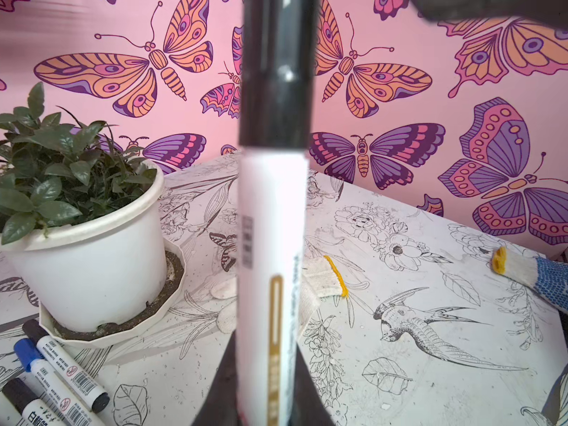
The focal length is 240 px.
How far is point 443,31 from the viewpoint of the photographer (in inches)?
17.91

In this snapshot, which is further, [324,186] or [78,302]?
[324,186]

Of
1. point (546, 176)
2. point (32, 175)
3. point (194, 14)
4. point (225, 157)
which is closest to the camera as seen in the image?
point (32, 175)

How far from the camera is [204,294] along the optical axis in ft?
1.013

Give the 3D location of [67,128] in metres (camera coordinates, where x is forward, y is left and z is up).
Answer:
(0.184, 0.183, 0.067)

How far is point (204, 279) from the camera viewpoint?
328 mm

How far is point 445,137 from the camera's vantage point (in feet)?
1.681

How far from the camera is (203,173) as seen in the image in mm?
582

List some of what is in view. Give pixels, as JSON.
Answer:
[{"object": "black-capped white marker pen", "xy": [272, 221]}]

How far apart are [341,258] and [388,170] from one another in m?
0.307

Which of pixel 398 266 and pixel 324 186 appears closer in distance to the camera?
pixel 398 266

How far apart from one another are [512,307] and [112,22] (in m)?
0.756

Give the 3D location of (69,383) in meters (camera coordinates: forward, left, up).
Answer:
(0.203, 0.196, -0.146)

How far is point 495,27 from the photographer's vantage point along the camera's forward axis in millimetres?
420

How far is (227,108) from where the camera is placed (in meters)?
0.660

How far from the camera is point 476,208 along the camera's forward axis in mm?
530

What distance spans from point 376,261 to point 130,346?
35.2cm

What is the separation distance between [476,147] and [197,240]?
0.544m
